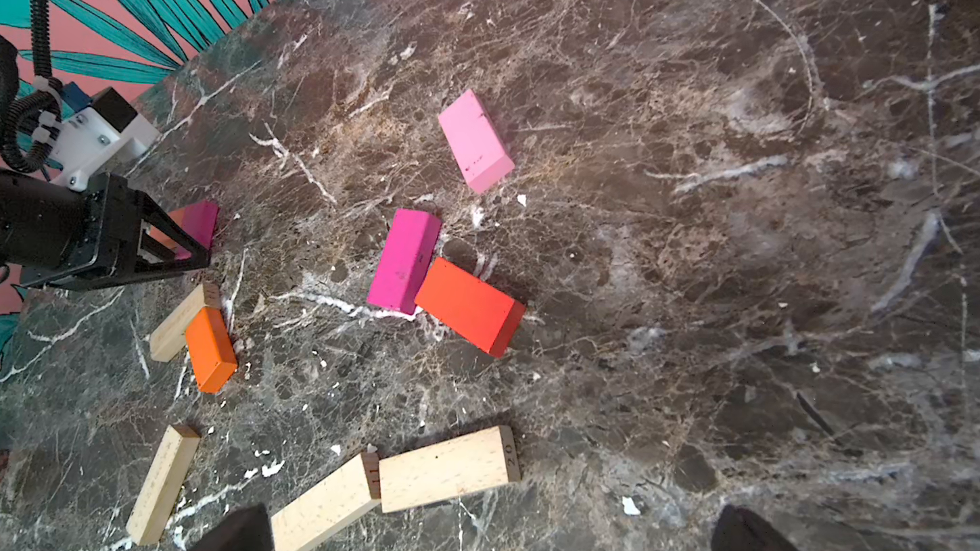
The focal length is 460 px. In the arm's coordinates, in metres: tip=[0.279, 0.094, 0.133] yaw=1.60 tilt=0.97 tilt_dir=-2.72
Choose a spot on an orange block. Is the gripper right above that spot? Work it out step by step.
Orange block: pixel (454, 297)
Spot straight below the gripper: (630, 505)
Offset right in the picture ≈ -0.081 m
Offset up in the picture ≈ 0.095 m
Picture right, in the arm's axes = (cos(yaw), sin(yaw)) = (cos(1.60), sin(1.60)) = (-0.029, 1.000)
Picture up, in the arm's axes = (-sin(yaw), cos(yaw)) = (-1.000, -0.029)
Move = offset right × picture right + offset up × picture up = -0.081 × (-0.029, 1.000) + 0.095 × (-1.000, -0.029) = (-0.093, -0.084) m
Goal = tip + move = (0.279, 0.094) + (-0.093, -0.084) = (0.186, 0.010) m
Length of the move = √((-0.093)² + (-0.084)²) = 0.125 m
Lined up (within 0.02 m)? 0.125 ≥ 0.02, so no
